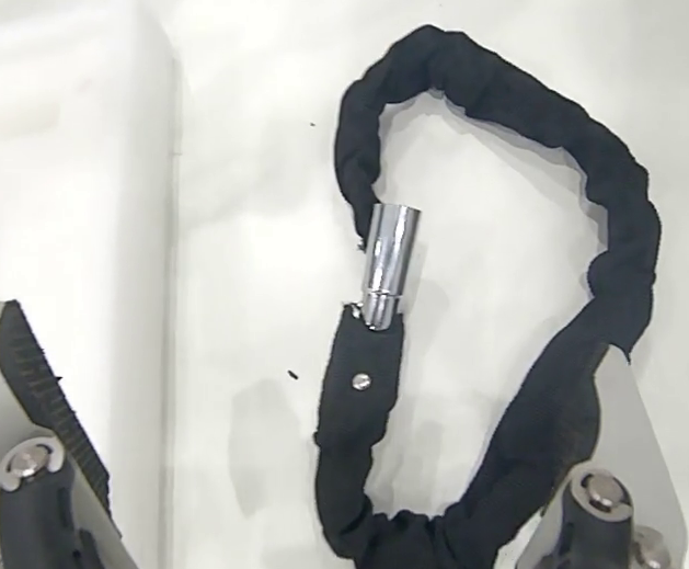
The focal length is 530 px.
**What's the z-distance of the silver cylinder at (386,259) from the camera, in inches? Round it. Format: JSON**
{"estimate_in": 8}

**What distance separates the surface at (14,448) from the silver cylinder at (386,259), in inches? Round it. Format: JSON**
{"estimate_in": 6}

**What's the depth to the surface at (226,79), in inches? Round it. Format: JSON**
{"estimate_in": 12}

